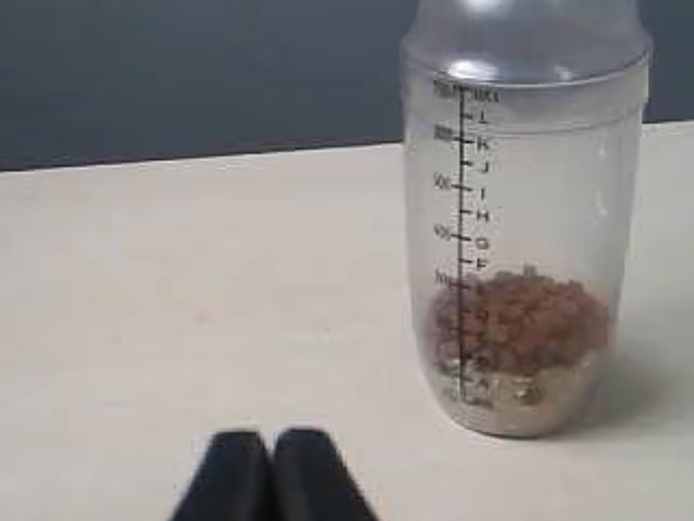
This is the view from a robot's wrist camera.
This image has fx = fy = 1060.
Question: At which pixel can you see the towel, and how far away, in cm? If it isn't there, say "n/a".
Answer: n/a

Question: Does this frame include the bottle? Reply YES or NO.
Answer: YES

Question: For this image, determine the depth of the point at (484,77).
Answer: approximately 37.0 cm

